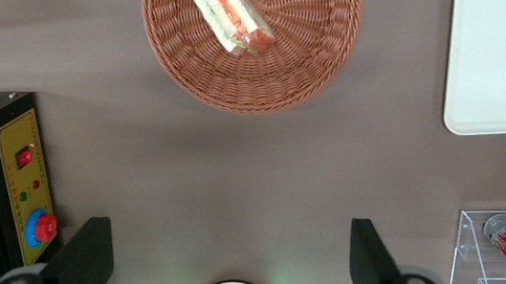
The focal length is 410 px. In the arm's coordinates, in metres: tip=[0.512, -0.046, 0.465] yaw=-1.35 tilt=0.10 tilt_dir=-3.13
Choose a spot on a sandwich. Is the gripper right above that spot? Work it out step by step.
Sandwich: at (239, 26)
Spot straight below the gripper: (261, 47)
Gap right in the picture ≈ -0.022 m
Gap up in the picture ≈ 0.044 m
Picture right, in the arm's axes = (cos(yaw), sin(yaw)) = (cos(-1.35), sin(-1.35)) = (0.219, -0.976)
Picture up, in the arm's axes = (-sin(yaw), cos(yaw)) = (0.976, 0.219)
Move = gap right × picture right + gap up × picture up = -0.022 × (0.219, -0.976) + 0.044 × (0.976, 0.219) = (0.038, 0.031) m
Target = tip + move = (0.512, -0.046) + (0.038, 0.031) = (0.550, -0.015) m
Distance to move = √(0.038² + 0.031²) = 0.049 m
Lined up (within 0.02 m)? 0.049 ≥ 0.02, so no
